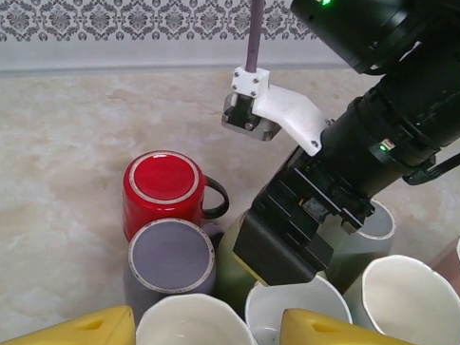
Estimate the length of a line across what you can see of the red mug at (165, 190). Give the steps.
Physical size ≈ 9.7 cm
Edge pixels: (123, 200), (213, 180)
Size in the image = √((213 - 123)² + (200 - 180)²) = 92 px
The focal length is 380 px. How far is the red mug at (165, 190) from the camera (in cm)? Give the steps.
Depth = focal length · physical size / size in the image = 380 · 9.7 / 92 = 40.1 cm
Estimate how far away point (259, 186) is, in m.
0.497
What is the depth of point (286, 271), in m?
0.246
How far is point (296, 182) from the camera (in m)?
0.241
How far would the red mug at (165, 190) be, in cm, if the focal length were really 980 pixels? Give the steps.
Depth = focal length · physical size / size in the image = 980 · 9.7 / 92 = 103.3 cm
